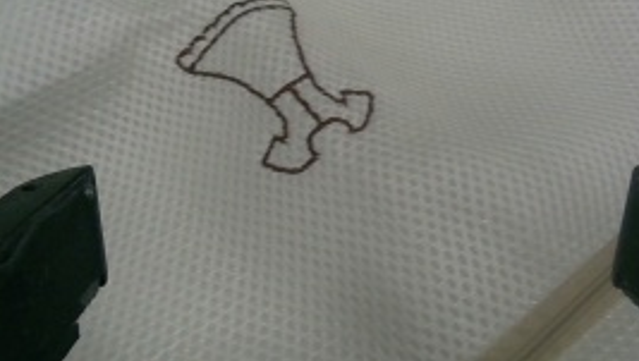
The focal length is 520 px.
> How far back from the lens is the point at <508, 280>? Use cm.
Its depth is about 15.7 cm.
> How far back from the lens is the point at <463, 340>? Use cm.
Somewhere near 14.8 cm.
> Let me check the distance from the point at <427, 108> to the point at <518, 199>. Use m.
Estimated: 0.045 m.
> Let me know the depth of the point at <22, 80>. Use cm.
The depth is 17.8 cm.
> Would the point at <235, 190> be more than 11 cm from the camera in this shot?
yes
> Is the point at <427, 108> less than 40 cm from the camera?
yes
